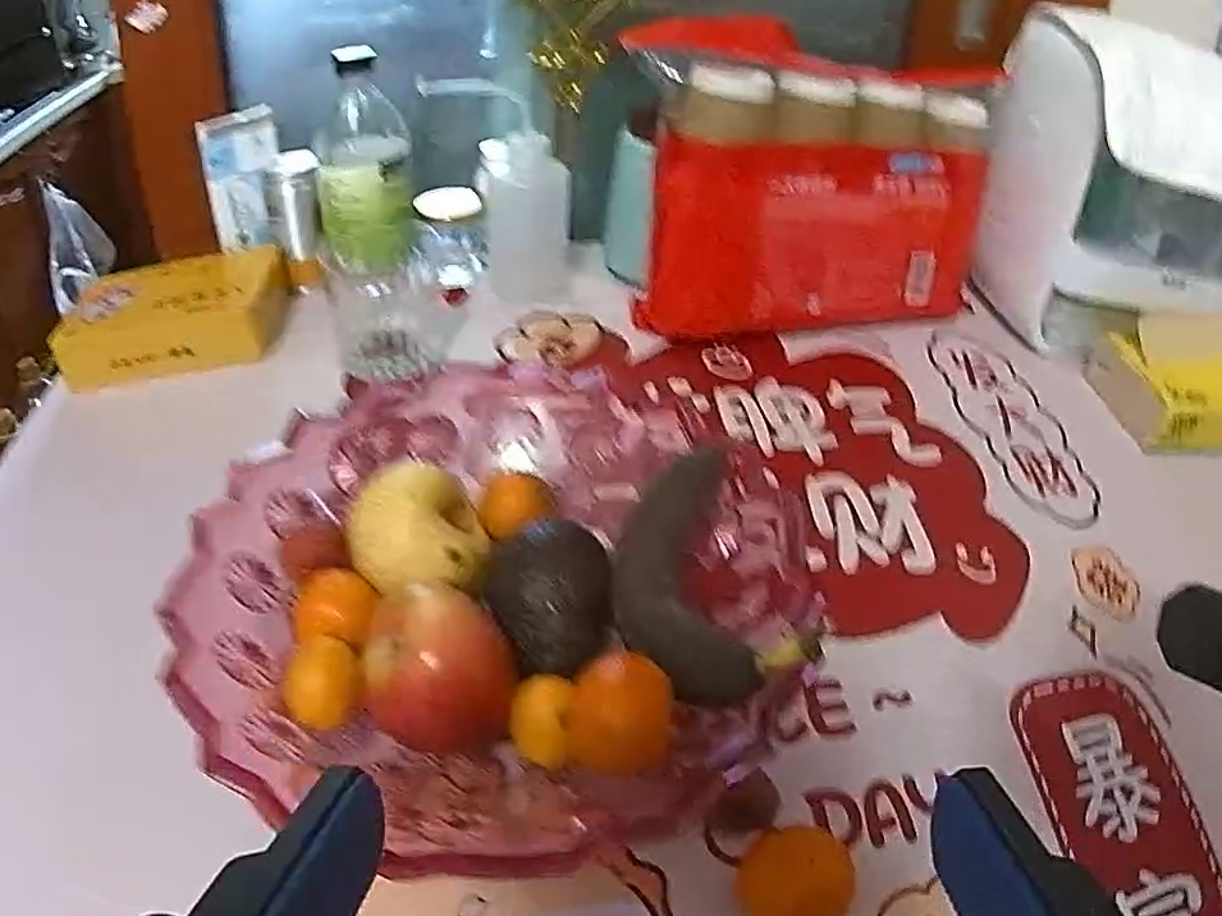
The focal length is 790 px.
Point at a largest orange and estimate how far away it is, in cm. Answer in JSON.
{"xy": [621, 714], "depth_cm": 27.0}
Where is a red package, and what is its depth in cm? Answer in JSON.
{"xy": [763, 234], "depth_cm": 49.4}
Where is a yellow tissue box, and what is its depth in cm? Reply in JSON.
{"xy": [207, 310], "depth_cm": 47.5}
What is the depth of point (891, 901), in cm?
29.5
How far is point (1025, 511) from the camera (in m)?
0.462
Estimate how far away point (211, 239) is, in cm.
58.0
